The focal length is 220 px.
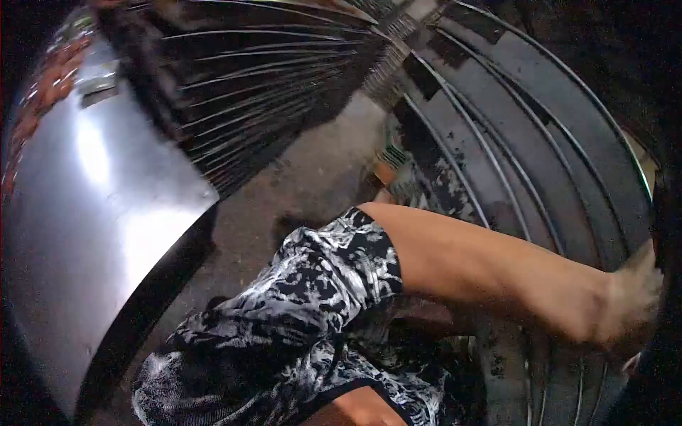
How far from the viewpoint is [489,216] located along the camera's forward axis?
18.3cm

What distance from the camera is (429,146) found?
26.8 cm

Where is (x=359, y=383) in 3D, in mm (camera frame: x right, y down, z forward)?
(23, 163, 171)

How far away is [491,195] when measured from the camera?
0.183 m

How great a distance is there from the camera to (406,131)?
31.3cm

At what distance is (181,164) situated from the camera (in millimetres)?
522

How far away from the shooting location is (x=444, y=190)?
0.804 feet

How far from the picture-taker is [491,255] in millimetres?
103

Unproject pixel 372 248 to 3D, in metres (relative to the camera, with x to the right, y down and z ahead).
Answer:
(0.024, 0.020, 0.146)

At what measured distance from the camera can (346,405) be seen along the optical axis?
5.57 inches

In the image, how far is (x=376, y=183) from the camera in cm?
227.2
